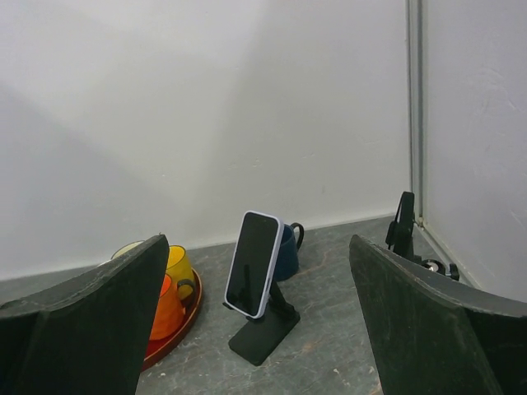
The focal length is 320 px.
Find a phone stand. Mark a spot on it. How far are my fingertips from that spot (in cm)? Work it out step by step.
Where the fingertips would meet: at (257, 243), depth ≈ 14.9 cm
Phone stand: at (262, 333), depth ≈ 52.2 cm
Forward = object depth - fingertip depth = 52.2 - 14.9 = 37.3 cm
Right of the fingertips ≈ 0.3 cm
Down from the fingertips ≈ 20.0 cm
Total distance = √(forward² + right² + down²) = √(37.3² + 0.3² + 20.0²) = 42.3 cm
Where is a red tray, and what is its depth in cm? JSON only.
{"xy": [158, 349], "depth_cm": 51.3}
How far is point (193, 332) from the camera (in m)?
0.566
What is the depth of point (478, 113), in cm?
48.9
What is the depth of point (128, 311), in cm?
10.6
